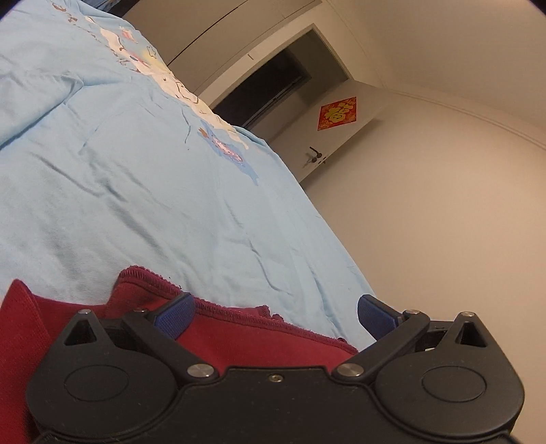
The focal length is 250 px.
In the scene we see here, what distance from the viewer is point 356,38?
225.9 centimetres

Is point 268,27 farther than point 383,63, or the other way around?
point 383,63

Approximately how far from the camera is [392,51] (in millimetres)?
2147

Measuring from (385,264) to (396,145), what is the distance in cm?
121.9

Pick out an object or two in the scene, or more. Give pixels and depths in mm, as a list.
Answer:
- bed [143, 191]: 185 mm

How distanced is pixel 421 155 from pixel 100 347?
240.4 centimetres

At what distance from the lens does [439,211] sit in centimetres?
159.9

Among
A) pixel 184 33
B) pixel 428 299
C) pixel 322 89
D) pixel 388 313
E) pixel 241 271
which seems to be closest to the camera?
pixel 388 313

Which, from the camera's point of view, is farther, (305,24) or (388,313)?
(305,24)

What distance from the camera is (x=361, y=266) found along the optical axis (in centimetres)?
184.1

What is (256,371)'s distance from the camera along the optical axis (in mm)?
61

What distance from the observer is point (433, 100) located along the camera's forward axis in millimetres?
2076

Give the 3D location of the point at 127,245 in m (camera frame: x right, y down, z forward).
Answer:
(-0.087, 0.007, 0.132)

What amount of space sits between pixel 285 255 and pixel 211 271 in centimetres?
19.8

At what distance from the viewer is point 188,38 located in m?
1.84

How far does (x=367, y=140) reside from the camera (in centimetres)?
246.0

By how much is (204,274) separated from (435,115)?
274.0 cm

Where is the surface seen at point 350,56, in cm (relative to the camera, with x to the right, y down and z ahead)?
(88.5, -209.9, 239.9)
